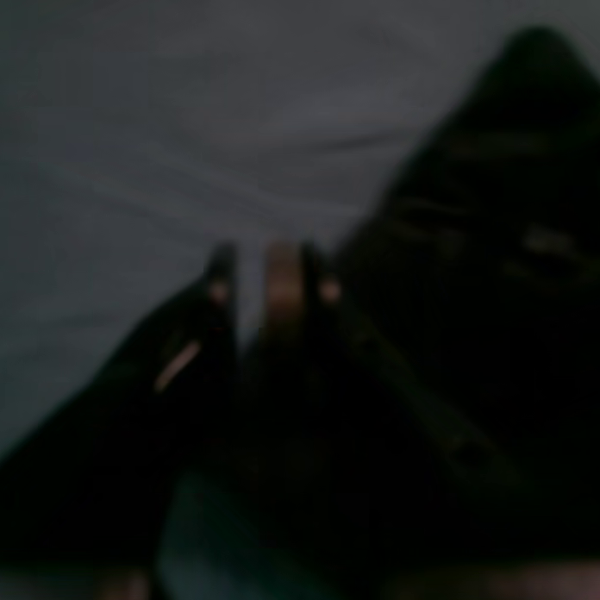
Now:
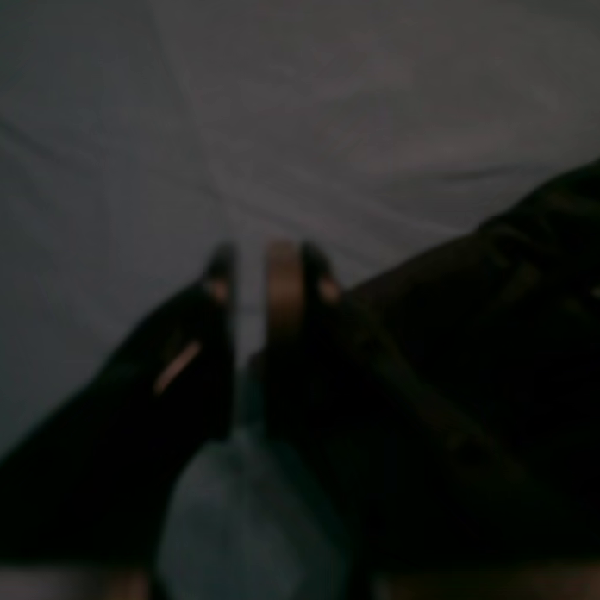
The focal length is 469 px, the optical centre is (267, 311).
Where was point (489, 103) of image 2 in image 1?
[372, 53]
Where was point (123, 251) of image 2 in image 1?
out of view
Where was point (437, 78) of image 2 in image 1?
[307, 25]
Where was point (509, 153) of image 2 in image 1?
[400, 111]
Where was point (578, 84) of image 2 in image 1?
[479, 25]
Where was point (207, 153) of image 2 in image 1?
[21, 132]
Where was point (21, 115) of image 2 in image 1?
out of view
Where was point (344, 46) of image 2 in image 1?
out of view
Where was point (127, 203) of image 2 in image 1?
out of view
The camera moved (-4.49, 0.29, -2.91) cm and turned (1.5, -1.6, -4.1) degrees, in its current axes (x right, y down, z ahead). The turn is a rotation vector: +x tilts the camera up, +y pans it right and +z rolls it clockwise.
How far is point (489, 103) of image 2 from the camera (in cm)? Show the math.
Match in image 1: (372, 53)
Lens distortion: small
Without the rotation = (372, 53) rotated by (-1.5, 1.6, 4.1) degrees = (402, 76)
Disparity in x = 402 − 489 = -87 px
Pixels from centre = 402 − 267 = 135 px
Depth = (focal length × move right − pixels from centre × move ahead) / disparity = (469 × (-4.49) − 135 × (-2.91)) / (-87) = (-2105.81 − (-392.85)) / (-87) = -1712.96 / (-87) = 19.7 cm
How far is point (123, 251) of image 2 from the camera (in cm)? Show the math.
Match in image 1: out of view, so can't triangulate
Depth ≈ 16.8 cm
